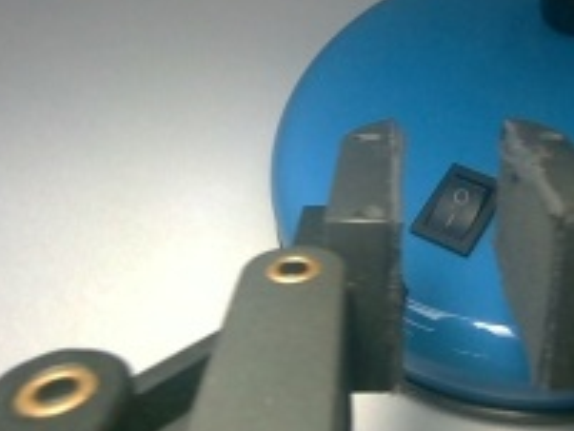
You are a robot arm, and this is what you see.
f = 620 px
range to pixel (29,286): 20.4 cm
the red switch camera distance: no red switch in this image
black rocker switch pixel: (455,206)
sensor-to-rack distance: not in this picture
